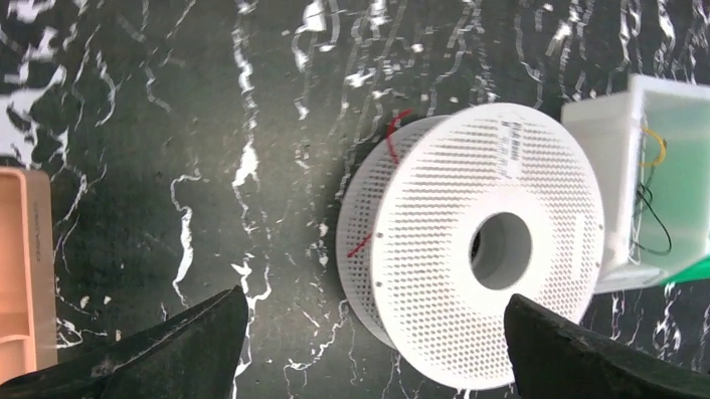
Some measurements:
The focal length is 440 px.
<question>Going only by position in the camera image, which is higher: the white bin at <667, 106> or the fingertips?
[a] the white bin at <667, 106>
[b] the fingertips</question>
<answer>a</answer>
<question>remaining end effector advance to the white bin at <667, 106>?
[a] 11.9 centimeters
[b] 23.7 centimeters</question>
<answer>b</answer>
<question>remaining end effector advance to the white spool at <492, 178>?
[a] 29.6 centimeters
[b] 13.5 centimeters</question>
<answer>b</answer>
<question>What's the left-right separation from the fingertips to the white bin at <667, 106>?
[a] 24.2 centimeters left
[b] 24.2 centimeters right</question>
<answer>b</answer>
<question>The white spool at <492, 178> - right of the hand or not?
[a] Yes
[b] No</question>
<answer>a</answer>
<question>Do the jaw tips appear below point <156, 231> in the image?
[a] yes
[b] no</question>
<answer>a</answer>
